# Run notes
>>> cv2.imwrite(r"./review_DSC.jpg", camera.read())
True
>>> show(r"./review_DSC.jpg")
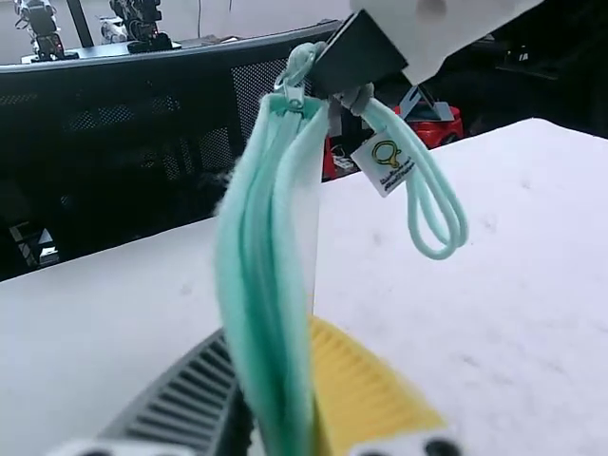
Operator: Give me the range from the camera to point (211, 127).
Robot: The z-distance from the camera to point (211, 127) is 59.7 cm.
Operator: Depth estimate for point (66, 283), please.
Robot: Point (66, 283) is at a depth of 43.5 cm.
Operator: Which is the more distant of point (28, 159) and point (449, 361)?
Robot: As for point (28, 159) and point (449, 361), the farther away is point (28, 159).
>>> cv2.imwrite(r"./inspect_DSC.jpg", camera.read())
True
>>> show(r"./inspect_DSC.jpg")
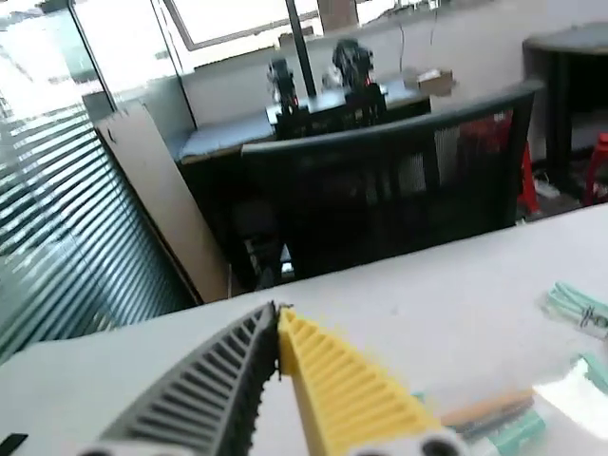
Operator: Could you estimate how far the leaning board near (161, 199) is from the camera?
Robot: The distance from the camera to the leaning board near (161, 199) is 122.5 cm.
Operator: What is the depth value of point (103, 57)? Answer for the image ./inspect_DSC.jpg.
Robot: Along the camera's viewing axis, point (103, 57) is 119.5 cm out.
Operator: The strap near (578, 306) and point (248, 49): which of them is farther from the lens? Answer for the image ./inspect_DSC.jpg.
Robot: Between the strap near (578, 306) and point (248, 49), the one lying at greater depth is point (248, 49).
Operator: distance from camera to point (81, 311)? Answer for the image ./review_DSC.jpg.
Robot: Relative to the camera, point (81, 311) sits at a depth of 39.9 cm.
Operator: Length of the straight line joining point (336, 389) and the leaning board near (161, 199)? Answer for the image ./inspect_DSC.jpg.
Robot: Between point (336, 389) and the leaning board near (161, 199), the distance is 120.6 cm.
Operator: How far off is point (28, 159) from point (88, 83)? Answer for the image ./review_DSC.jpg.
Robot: The distance separating point (88, 83) and point (28, 159) is roughly 14.3 cm.
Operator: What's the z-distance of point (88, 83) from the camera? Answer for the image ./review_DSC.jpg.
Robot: Along the camera's viewing axis, point (88, 83) is 46.3 cm out.
